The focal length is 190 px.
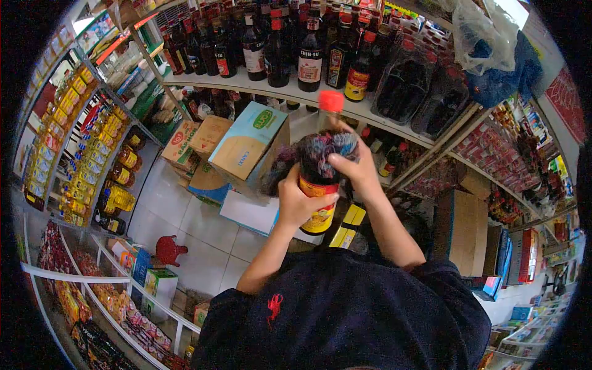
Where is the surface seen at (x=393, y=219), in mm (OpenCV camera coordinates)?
(147, 53, 275)

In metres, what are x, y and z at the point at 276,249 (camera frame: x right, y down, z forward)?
(-0.043, 0.106, 0.308)

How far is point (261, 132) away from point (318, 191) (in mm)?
324

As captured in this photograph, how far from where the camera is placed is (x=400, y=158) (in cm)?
79.3

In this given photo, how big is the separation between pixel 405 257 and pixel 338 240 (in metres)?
0.525

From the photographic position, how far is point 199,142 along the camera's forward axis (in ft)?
2.399

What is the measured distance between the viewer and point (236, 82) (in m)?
0.604

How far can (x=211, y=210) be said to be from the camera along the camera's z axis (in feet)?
4.310

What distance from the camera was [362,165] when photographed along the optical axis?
9.81 inches

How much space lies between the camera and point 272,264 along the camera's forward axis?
0.315m

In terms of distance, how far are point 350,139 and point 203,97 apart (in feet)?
3.101

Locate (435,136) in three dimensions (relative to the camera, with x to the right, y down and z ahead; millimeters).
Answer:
(425, -161, 478)

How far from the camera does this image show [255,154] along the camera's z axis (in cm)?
50.4

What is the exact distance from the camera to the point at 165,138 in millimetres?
1409

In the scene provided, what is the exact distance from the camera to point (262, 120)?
533 mm

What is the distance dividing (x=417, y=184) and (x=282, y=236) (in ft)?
2.431
